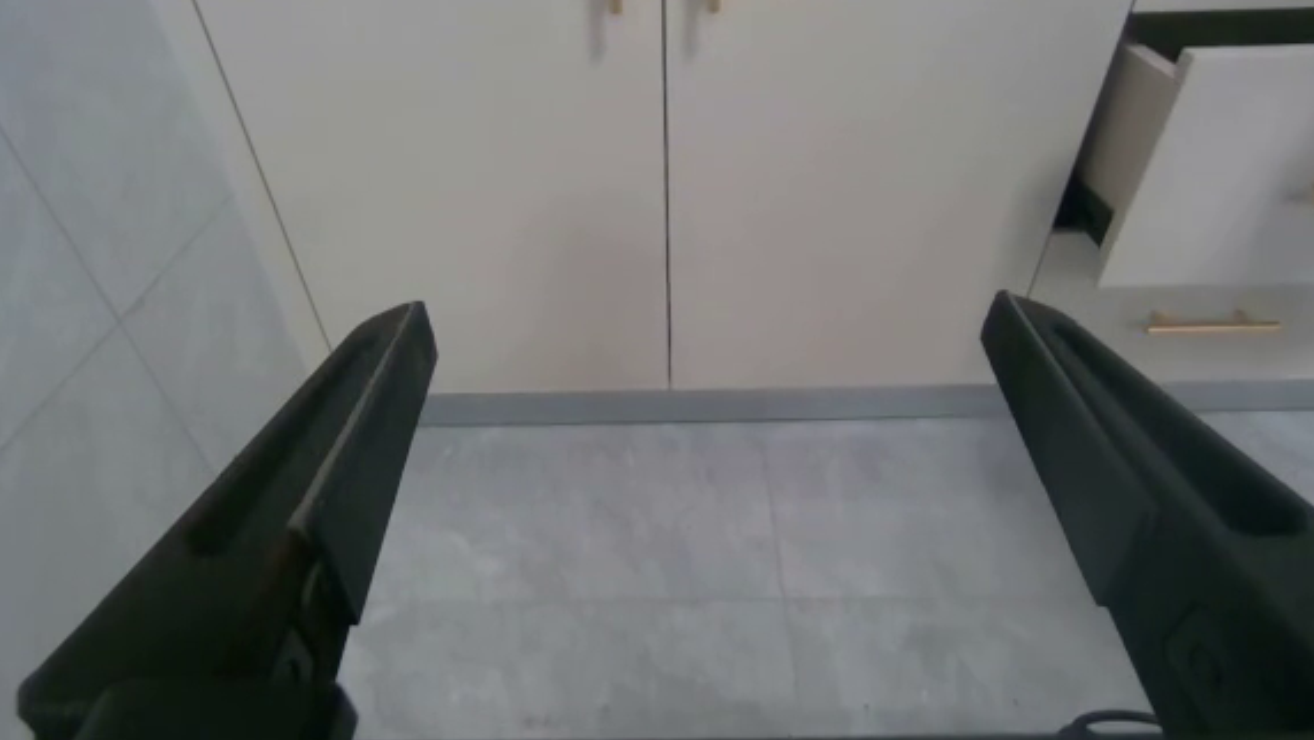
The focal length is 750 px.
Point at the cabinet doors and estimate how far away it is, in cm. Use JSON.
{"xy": [651, 120], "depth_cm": 72.2}
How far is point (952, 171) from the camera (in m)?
0.758
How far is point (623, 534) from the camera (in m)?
0.921
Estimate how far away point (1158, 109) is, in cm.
64.2
